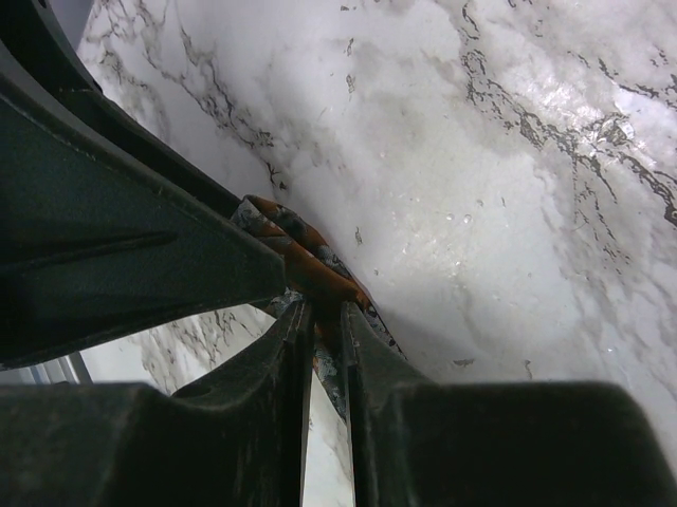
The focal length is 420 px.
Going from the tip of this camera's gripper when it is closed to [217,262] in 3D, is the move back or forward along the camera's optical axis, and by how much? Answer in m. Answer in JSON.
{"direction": "back", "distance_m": 0.033}

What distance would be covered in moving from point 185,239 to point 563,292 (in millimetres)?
104

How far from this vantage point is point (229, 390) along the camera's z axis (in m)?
0.071

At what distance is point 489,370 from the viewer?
0.419 feet

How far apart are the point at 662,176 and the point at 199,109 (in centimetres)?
18.0

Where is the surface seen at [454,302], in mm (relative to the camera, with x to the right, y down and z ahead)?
(36, 15, 132)

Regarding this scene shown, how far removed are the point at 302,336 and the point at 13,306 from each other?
0.071m

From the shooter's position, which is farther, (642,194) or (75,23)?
(75,23)

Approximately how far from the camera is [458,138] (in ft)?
0.414

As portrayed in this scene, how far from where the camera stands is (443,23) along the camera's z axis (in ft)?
0.410

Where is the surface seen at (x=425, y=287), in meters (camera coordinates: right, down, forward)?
(0.028, 0.010, 0.137)

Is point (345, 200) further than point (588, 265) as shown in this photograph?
Yes

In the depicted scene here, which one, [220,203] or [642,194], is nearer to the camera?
[642,194]

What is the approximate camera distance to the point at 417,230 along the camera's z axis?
5.40 inches

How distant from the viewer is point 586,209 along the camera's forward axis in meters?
0.109

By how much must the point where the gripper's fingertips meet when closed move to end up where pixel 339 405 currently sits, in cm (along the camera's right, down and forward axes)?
(0.5, 3.7, 0.7)

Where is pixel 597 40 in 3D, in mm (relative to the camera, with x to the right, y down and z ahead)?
(65, -55, 104)

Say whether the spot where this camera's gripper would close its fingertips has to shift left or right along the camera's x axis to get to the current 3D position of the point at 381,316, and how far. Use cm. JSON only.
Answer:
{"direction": "right", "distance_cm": 2.0}

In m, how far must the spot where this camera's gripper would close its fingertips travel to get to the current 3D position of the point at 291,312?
0.024

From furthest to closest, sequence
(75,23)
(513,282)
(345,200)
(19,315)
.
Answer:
(75,23) → (345,200) → (513,282) → (19,315)

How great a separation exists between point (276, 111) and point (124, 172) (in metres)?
0.082

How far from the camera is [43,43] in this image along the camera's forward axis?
12.8 cm

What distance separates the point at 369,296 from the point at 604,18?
0.104 meters

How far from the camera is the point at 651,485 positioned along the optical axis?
2.9 centimetres

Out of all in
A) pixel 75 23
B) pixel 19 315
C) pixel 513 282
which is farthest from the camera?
pixel 75 23

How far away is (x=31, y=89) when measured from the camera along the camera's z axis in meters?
0.089
